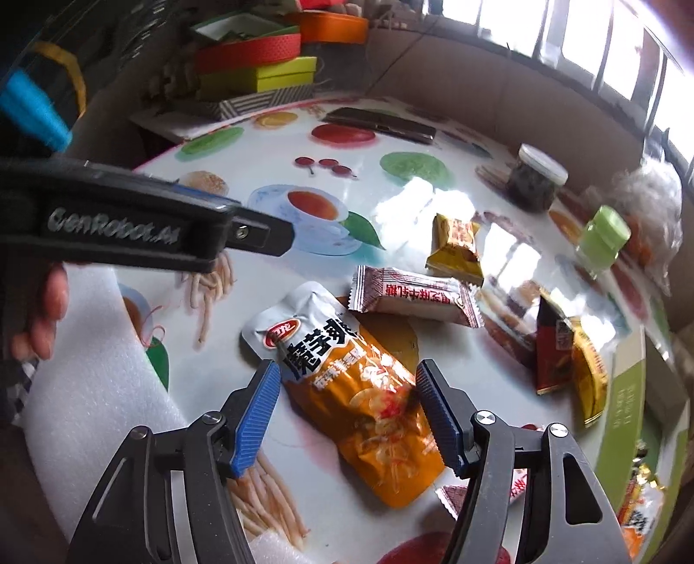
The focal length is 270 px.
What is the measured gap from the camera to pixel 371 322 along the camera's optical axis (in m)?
0.143

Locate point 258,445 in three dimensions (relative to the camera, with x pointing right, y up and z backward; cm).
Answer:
(-3.1, -5.4, -8.1)

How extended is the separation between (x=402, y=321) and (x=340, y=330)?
0.038 metres

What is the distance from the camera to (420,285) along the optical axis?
0.451 feet

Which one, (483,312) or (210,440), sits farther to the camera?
(483,312)

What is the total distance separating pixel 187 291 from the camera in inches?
5.76

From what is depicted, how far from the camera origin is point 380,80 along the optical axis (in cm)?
48.0

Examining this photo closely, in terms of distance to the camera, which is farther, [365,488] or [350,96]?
[350,96]

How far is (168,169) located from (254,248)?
24.9 centimetres

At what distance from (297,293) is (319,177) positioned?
0.444ft

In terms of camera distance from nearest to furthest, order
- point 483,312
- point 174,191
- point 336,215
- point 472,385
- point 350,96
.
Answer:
1. point 174,191
2. point 472,385
3. point 483,312
4. point 336,215
5. point 350,96

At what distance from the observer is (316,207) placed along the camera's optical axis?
20.1cm

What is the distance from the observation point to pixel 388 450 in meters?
0.098

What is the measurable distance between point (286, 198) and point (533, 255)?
0.732 ft

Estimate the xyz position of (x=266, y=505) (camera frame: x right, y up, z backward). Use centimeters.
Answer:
(-3.5, -9.2, -8.6)

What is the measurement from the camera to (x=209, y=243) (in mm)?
61

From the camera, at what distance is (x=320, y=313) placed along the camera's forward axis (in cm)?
13.5

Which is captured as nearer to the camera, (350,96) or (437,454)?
(437,454)

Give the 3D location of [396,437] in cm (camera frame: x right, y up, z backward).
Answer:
(2.2, -6.1, -10.2)

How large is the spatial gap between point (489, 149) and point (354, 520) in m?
0.502

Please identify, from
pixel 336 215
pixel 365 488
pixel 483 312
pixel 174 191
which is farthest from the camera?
pixel 336 215

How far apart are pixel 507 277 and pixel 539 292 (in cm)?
3.4

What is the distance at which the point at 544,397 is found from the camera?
12.1 centimetres
